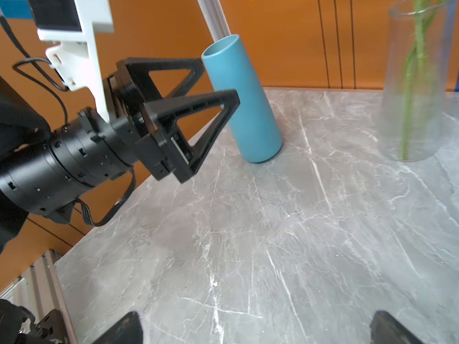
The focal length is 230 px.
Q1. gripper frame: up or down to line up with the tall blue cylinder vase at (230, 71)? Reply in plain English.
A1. It's up in the gripper's frame.

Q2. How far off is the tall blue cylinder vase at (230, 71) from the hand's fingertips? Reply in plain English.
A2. I estimate 37.4 centimeters.

